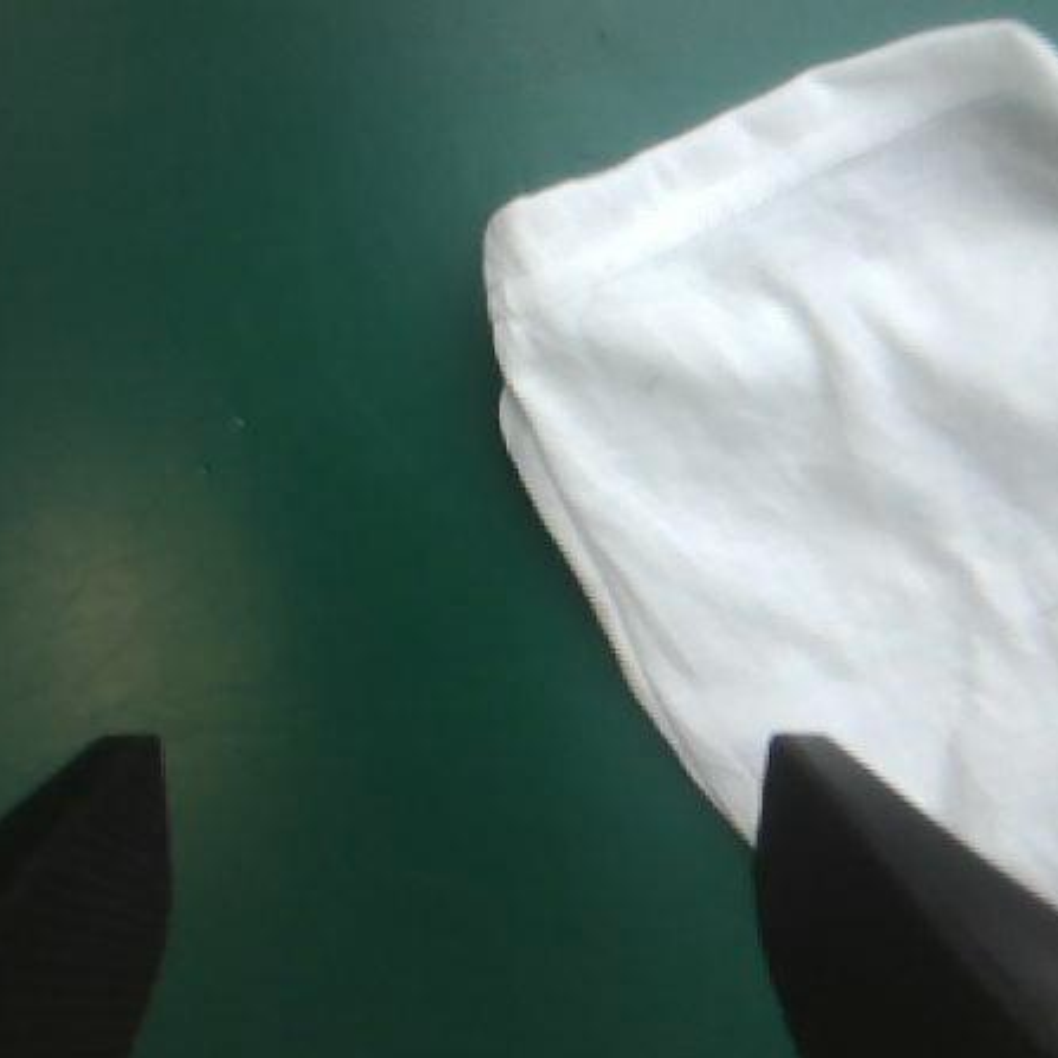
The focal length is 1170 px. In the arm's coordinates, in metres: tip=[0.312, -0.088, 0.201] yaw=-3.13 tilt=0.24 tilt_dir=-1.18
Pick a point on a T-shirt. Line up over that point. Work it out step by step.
T-shirt: at (895, 450)
Going straight down, the gripper lands at: (519, 572)
Gap right in the picture ≈ 0.075 m
Gap up in the picture ≈ 0.025 m
Picture right, in the arm's axes = (cos(yaw), sin(yaw)) = (cos(-3.13), sin(-3.13)) = (-1.000, -0.012)
Picture up, in the arm's axes = (-sin(yaw), cos(yaw)) = (0.012, -1.000)
Move = gap right × picture right + gap up × picture up = 0.075 × (-1.000, -0.012) + 0.025 × (0.012, -1.000) = (-0.075, -0.026) m
New position = tip + move = (0.312, -0.088) + (-0.075, -0.026) = (0.237, -0.114) m
Distance to move = √((-0.075)² + (-0.026)²) = 0.079 m
Lined up before moving (within 0.02 m)? 0.079 ≥ 0.02, so no
